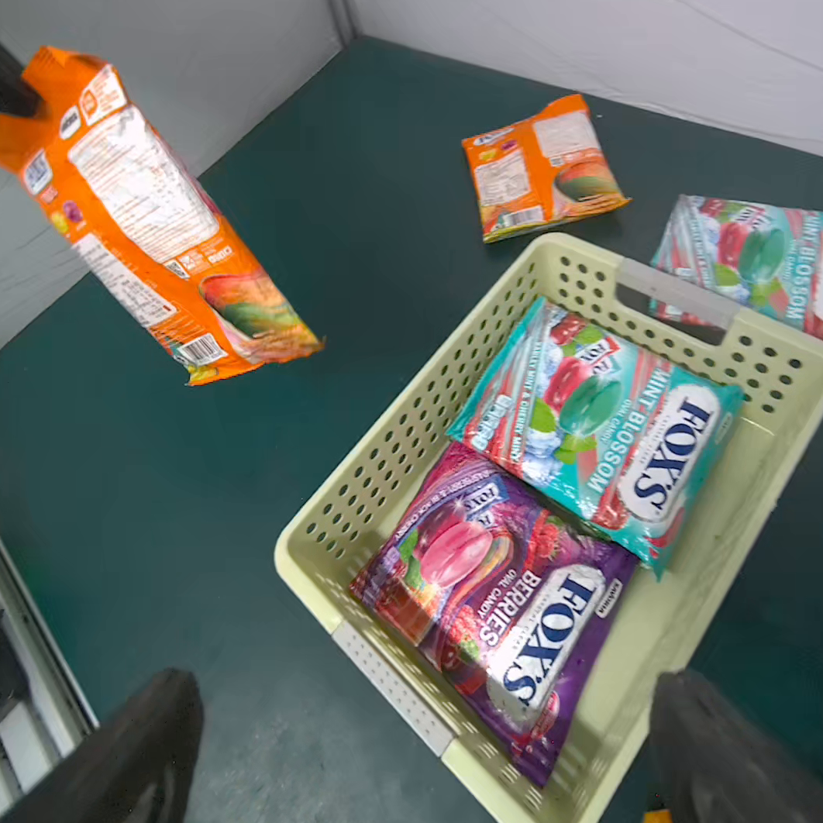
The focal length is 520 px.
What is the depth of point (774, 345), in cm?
32.9
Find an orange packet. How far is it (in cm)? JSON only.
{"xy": [91, 160], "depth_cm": 26.1}
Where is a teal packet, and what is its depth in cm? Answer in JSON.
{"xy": [587, 414], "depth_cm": 35.6}
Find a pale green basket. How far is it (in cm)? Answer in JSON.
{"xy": [783, 366], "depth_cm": 33.4}
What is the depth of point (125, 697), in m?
0.411
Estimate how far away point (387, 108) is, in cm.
67.4
